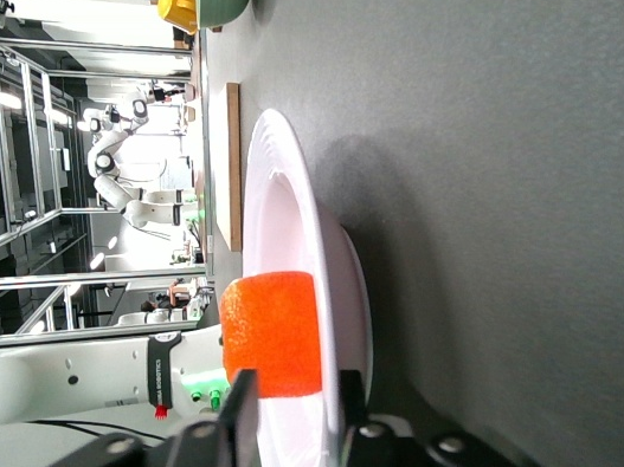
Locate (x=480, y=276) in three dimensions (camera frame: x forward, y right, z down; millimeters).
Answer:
(122, 45, 11)

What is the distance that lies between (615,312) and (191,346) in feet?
2.343

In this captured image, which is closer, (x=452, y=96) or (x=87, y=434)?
(x=452, y=96)

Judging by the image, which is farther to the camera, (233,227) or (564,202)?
(233,227)

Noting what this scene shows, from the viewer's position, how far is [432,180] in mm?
144

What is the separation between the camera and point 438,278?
0.142 m

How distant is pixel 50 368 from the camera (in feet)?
2.132

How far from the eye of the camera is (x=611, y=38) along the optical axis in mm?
82

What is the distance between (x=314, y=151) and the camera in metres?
0.272

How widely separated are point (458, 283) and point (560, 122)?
5.4 centimetres

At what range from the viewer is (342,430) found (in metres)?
0.130

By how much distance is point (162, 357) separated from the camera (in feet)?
2.335

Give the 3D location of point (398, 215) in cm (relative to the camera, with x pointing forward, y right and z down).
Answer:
(16.8, 3.2, -0.6)

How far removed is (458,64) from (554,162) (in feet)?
0.153

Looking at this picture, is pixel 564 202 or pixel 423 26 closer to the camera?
pixel 564 202

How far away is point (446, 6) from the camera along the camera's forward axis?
5.21 inches

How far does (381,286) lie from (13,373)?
636mm

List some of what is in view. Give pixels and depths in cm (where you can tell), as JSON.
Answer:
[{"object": "plate", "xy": [290, 193]}, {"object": "orange", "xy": [272, 335], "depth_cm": 19.0}]
